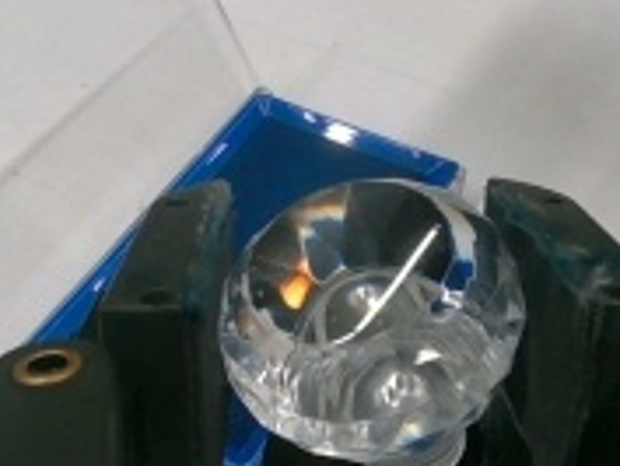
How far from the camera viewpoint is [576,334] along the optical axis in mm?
78

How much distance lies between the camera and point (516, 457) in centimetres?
10.2

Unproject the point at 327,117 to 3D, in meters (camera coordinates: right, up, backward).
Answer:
(0.007, 0.042, -0.282)

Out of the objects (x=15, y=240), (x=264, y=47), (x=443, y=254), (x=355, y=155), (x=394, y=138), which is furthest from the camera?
(x=264, y=47)

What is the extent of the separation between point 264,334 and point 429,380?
0.061 ft

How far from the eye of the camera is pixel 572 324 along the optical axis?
79mm

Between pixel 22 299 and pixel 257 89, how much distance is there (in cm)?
11.6

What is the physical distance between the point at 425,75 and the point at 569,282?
25.1cm

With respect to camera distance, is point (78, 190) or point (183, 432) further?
point (78, 190)

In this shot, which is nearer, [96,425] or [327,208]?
[96,425]

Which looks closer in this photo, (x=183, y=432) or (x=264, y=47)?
(x=183, y=432)

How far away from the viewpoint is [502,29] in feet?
1.110

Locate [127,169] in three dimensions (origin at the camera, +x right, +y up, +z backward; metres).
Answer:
(-0.064, 0.022, -0.271)

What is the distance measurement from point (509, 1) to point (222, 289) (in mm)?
301

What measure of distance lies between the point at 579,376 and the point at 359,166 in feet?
0.644

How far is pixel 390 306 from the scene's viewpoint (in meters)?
0.082

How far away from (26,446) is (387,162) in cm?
21.6

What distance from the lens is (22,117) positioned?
0.231 metres

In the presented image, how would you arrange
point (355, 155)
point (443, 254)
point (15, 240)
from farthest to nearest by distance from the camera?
1. point (355, 155)
2. point (15, 240)
3. point (443, 254)

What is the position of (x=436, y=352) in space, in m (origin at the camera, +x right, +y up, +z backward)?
(0.013, -0.013, -0.080)

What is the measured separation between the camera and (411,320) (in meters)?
0.081

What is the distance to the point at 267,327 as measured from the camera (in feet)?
0.275

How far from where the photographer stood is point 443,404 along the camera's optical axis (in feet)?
0.260
